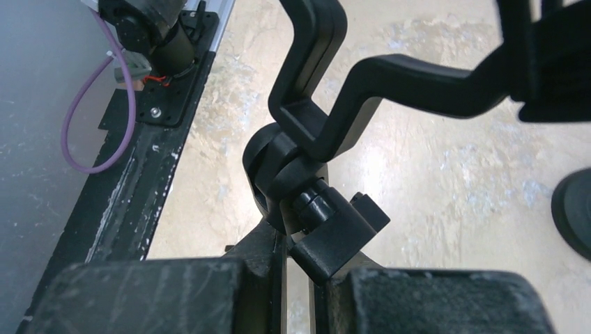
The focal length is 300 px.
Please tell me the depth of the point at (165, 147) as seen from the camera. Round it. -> about 40 centimeters
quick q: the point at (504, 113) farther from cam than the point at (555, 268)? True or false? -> true
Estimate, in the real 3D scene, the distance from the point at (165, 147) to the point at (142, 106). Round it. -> about 7 centimeters
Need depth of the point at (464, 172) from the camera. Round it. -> about 35 centimeters
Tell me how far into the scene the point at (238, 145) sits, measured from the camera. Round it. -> about 39 centimeters
